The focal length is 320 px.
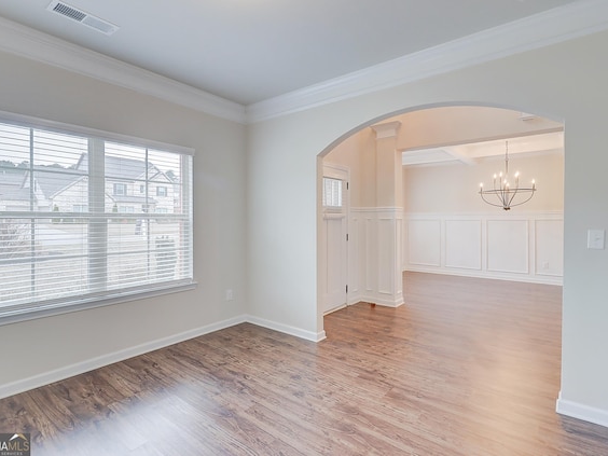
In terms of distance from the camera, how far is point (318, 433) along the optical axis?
206cm

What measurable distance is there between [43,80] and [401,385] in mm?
3839

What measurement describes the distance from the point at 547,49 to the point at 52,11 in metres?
3.50

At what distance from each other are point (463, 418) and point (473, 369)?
0.88m

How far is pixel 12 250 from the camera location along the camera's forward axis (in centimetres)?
250

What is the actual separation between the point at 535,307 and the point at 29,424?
6054mm

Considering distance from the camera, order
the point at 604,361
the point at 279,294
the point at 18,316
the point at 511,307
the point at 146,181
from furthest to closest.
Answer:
the point at 511,307 > the point at 279,294 > the point at 146,181 > the point at 18,316 > the point at 604,361

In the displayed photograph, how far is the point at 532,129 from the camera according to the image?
3962 millimetres

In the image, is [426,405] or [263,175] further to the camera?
[263,175]

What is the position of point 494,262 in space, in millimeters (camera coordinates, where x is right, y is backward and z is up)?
(4416, -7429, -799)

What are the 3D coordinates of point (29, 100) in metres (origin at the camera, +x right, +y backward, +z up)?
(-2.17, -2.57, 1.01)

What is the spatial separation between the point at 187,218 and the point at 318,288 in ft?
5.53

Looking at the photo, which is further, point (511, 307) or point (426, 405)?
point (511, 307)

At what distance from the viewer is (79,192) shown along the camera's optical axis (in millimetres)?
2844

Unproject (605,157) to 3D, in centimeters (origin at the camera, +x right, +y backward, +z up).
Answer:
(200, -212, 47)

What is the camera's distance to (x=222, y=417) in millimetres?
2235

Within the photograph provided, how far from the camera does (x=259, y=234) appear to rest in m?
4.17

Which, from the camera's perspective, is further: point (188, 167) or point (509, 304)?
point (509, 304)

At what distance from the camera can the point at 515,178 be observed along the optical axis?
7.23m

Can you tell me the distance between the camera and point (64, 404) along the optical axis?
2372 millimetres

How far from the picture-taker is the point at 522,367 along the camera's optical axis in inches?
117

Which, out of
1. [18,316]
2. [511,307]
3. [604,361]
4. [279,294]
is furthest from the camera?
[511,307]

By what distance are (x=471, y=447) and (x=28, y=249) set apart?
135 inches
